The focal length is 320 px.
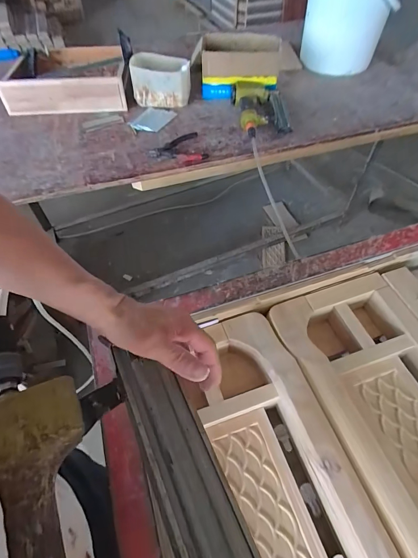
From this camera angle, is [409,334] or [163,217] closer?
[409,334]

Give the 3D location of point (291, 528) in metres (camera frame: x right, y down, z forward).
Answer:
(0.106, 0.320, 0.411)

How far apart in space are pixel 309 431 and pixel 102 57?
1.390 m

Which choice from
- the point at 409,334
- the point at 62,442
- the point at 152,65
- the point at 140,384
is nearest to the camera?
the point at 62,442

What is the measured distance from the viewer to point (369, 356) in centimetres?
52.1

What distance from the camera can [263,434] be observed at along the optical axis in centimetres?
48.2

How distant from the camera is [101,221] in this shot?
184.6 cm

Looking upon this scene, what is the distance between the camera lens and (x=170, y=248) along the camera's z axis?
203.6 cm

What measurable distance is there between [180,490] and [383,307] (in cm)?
47.1

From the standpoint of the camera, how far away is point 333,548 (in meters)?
0.458

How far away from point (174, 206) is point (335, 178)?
1.067 metres

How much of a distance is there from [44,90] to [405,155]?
6.868ft

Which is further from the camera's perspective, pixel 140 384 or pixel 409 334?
pixel 409 334

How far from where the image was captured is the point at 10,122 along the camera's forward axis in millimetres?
1017

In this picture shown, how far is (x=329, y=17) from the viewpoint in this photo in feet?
3.755

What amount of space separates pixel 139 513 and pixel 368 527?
0.868 feet

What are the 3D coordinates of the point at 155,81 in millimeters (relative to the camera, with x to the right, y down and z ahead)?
(-162, -594, 961)

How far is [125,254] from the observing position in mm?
1982

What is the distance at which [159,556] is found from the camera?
36.4cm

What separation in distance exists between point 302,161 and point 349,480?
1937 mm

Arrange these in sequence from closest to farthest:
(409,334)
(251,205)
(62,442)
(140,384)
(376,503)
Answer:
(62,442) < (140,384) < (376,503) < (409,334) < (251,205)

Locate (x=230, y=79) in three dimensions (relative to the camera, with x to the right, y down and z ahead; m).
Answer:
(0.072, -0.652, 1.045)

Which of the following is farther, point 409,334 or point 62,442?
point 409,334
